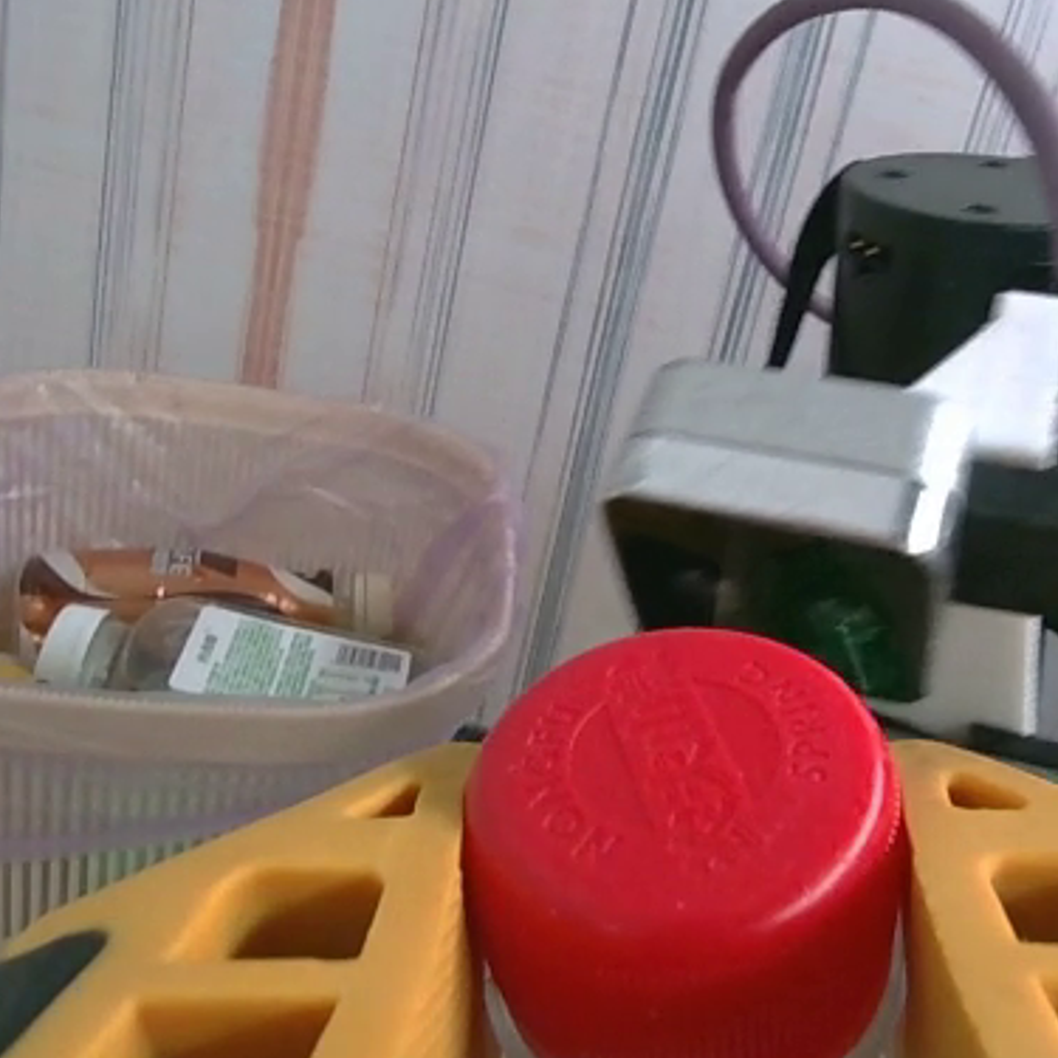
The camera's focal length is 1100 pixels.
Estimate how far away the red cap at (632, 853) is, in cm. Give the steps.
Real span ≈ 2.9 cm
Endpoints: (464, 853), (904, 853)
Span in the image = 904 − 464 = 440 px
Depth = focal length × real span / span in the image = 1100 × 2.9 / 440 = 7.2 cm
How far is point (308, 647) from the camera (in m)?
0.481
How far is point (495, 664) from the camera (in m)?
0.376
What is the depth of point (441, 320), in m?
0.712
